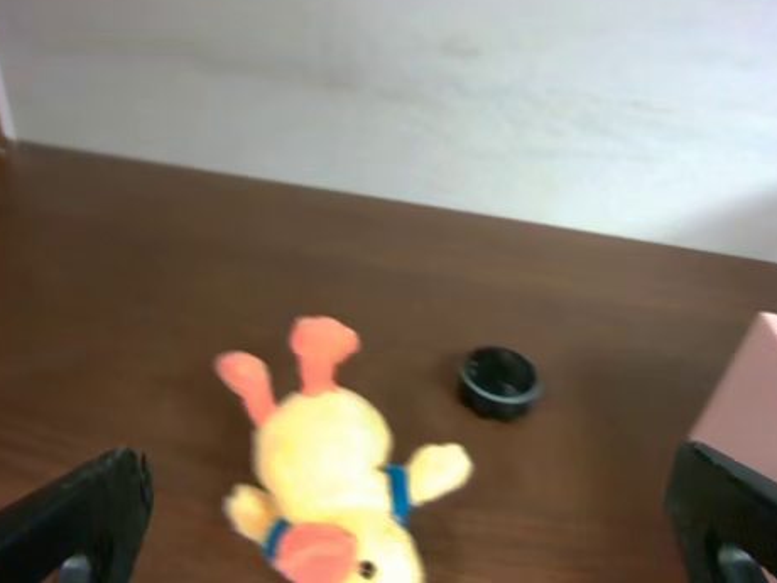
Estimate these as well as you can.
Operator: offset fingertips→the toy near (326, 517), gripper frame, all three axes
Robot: 3.7 centimeters to the left / 12.4 centimeters down / 9.6 centimeters forward
